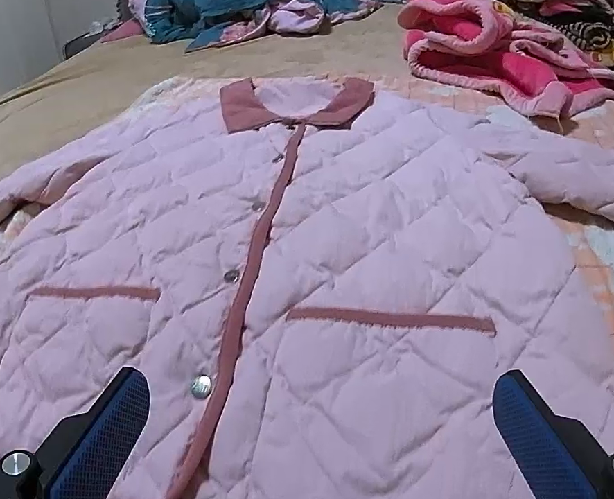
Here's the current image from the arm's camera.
farther from camera (point (249,447) vs point (45,20)): point (45,20)
point (251,470) depth from viewpoint: 21 cm
larger camera distance point (481,214) or point (292,312): point (481,214)
depth of point (12,82): 210 cm
lens-to-point (220,338) distance: 28 cm
point-to-point distance point (12,82)–point (292,312): 285 cm
3D distance between point (251,470) and point (220,338): 10 cm
